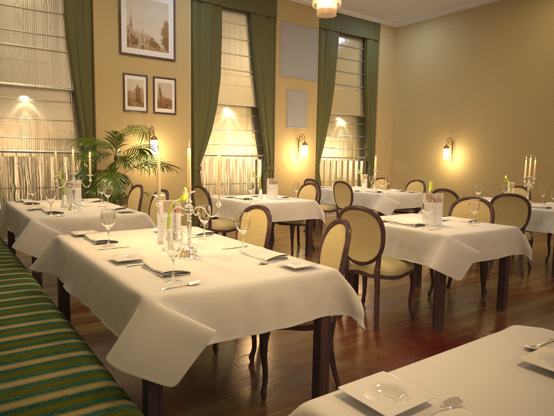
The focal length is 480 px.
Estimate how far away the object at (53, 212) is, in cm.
452.0
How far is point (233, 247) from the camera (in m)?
2.938
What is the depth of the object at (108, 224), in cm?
291.8
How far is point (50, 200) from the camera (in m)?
4.260
